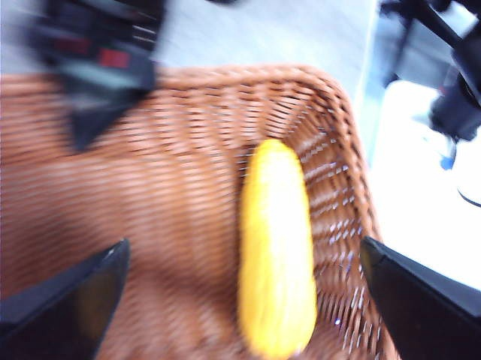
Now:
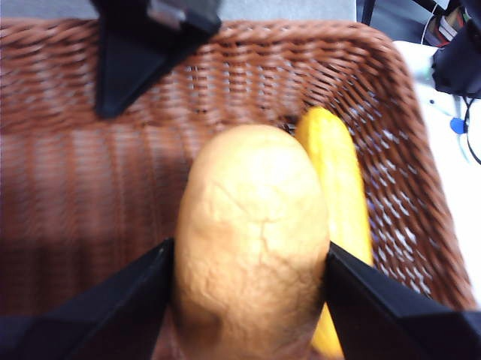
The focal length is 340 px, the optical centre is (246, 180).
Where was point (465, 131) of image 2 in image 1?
[451, 167]
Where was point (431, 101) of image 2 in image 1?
[425, 139]
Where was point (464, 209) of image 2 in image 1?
[440, 236]
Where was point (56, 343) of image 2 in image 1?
on the gripper
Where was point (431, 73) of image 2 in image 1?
[430, 115]
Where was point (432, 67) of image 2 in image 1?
[432, 110]
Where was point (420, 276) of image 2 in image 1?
hidden
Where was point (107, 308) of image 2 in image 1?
on the gripper
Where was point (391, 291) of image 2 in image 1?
on the gripper
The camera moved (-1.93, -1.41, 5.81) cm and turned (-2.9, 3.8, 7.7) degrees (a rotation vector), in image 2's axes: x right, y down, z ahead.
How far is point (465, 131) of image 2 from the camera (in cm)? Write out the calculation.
Same point in image 1: (451, 167)
Lens distortion: small
With the camera's turn undone = (451, 167) rotated by (2.9, -3.8, -7.7) degrees = (418, 125)
Disparity in x = 418 − 465 = -47 px
Pixels from centre = 418 − 246 = 172 px
Depth = (focal length × move right − pixels from centre × move ahead) ÷ disparity = (340 × (-1.93) − 172 × 5.81) ÷ (-47) = (-656.2 − 999.32) ÷ (-47) = -1655.52 ÷ (-47) = 35.2 cm
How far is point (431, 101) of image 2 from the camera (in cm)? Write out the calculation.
Same point in image 1: (425, 139)
Lens distortion: small
With the camera's turn undone = (425, 139) rotated by (2.9, -3.8, -7.7) degrees = (391, 101)
Disparity in x = 391 − 431 = -40 px
Pixels from centre = 391 − 246 = 145 px
Depth = (focal length × move right − pixels from centre × move ahead) ÷ disparity = (340 × (-1.93) − 145 × 5.81) ÷ (-40) = (-656.2 − 842.45) ÷ (-40) = -1498.65 ÷ (-40) = 37.5 cm
